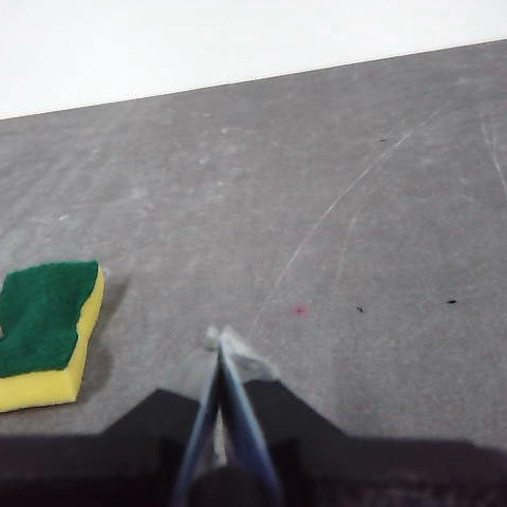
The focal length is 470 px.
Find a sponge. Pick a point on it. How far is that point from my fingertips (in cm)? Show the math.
Where the fingertips would meet: pixel (220, 344), depth ≈ 13.4 cm
Sponge: pixel (33, 367), depth ≈ 25.2 cm
Ahead = object depth - fingertip depth = 25.2 - 13.4 = 11.8 cm
Right of the fingertips ≈ -9.9 cm
Down from the fingertips ≈ 3.5 cm
Straight-line distance = √(ahead² + right² + down²) = √(11.8² + (-9.9)² + 3.5²) = 15.8 cm
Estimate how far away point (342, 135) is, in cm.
51.2
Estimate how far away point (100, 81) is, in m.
0.776
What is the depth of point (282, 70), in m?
0.741
